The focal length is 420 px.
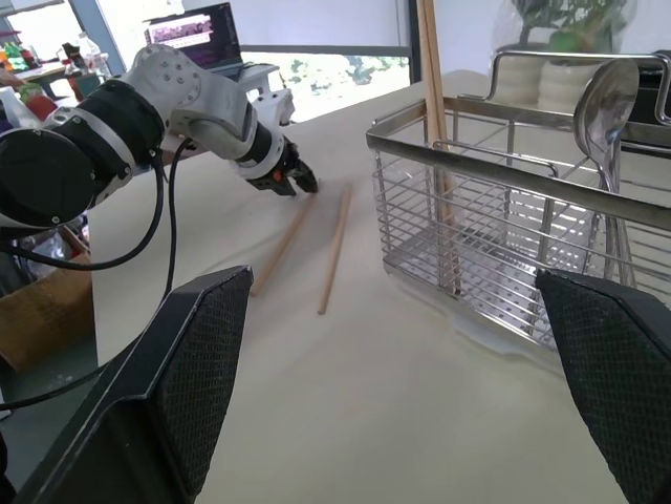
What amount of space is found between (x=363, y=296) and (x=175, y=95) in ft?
0.76

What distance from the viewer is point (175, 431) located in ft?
0.20

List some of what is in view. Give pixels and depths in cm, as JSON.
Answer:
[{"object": "small shiny metal spoon", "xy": [611, 101], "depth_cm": 21.3}]

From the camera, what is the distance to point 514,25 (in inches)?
25.03

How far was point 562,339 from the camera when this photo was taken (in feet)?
0.30

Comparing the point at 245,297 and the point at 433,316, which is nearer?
the point at 245,297

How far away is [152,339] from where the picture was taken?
0.07 m

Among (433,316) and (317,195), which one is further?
(317,195)

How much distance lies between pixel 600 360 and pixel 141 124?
33.2 cm

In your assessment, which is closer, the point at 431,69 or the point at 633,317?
the point at 633,317

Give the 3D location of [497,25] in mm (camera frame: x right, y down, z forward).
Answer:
(271, -368, 666)

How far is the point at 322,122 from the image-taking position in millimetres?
761

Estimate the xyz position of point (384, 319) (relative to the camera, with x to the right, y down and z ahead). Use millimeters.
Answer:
(44, 55, 336)

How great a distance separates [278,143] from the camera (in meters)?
0.45

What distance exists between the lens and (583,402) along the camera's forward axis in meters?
0.08

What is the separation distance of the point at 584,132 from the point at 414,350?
7.01 inches

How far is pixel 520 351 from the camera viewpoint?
28.8cm

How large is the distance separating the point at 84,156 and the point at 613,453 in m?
0.31
